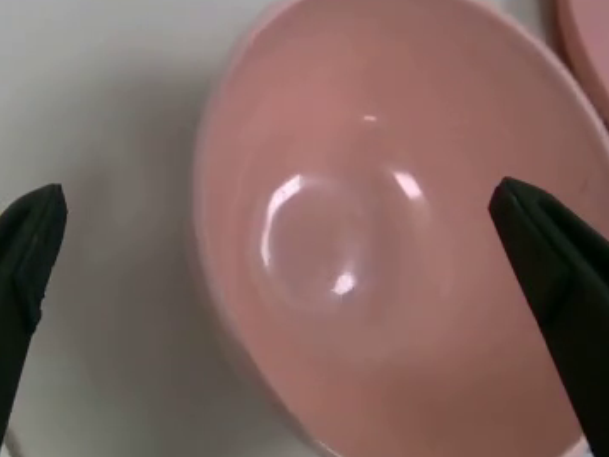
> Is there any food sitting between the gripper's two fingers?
No, there is no food there.
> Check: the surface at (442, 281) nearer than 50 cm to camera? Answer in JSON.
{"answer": true}
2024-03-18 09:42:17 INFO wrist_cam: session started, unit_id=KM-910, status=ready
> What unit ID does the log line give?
KM-910
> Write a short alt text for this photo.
A glossy pink bowl on a pale surface, seen from above between two dark gripper fingers.
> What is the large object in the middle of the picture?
It is a shiny pink bowl.
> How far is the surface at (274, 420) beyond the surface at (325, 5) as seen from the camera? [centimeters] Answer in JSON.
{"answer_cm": 2.9}
